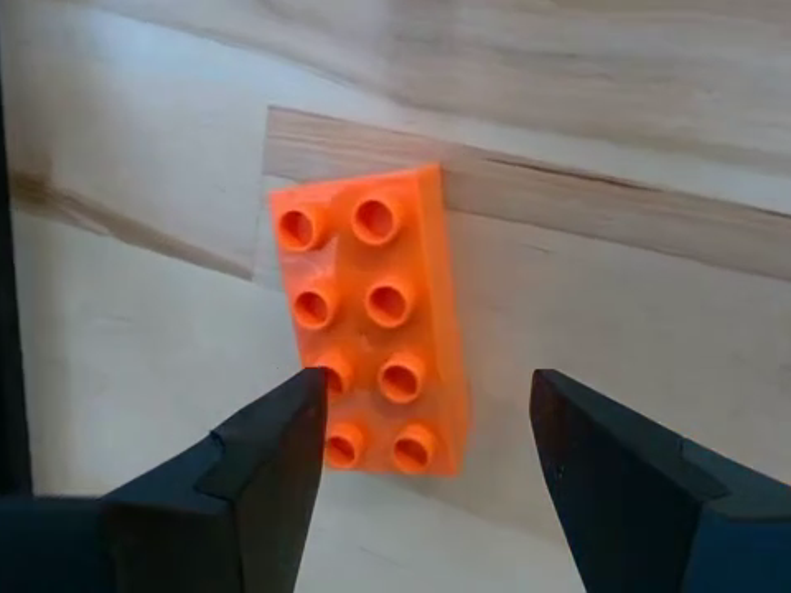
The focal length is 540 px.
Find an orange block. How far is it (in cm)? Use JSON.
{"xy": [360, 228], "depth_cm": 10.0}
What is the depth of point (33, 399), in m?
0.19
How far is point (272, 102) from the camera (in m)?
0.12
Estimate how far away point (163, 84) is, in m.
0.13
